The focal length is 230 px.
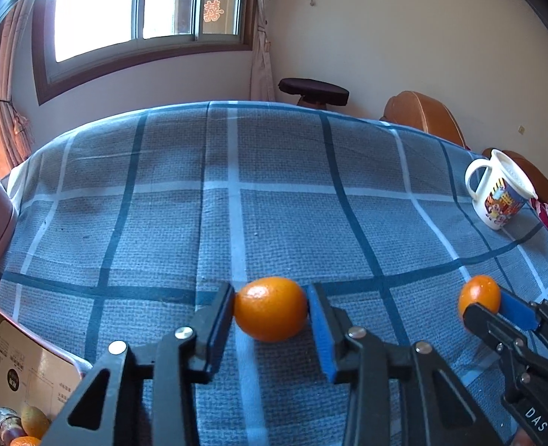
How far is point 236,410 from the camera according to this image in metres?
0.09

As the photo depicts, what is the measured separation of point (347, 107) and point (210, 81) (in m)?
1.36

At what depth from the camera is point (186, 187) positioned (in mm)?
193

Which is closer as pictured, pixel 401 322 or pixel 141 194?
pixel 401 322

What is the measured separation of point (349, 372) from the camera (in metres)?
0.06

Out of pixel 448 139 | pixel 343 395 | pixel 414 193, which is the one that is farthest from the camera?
pixel 448 139

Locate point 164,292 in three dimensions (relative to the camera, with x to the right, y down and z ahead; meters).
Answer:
(-0.071, 0.045, 0.132)

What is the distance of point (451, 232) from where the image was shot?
0.21 metres

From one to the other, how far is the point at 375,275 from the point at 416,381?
0.380ft

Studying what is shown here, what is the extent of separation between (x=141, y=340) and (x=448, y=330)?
218 millimetres

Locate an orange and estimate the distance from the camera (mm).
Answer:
[271,308], 104 mm

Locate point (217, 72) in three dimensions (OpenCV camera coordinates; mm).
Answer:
(-422, -1158, 1440)

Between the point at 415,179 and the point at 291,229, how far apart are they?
0.20 meters

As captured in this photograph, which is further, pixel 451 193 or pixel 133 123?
pixel 451 193

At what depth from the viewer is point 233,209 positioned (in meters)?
0.18

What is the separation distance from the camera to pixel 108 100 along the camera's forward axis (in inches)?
29.76

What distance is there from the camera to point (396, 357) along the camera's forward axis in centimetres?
6.4

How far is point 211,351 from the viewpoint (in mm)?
70
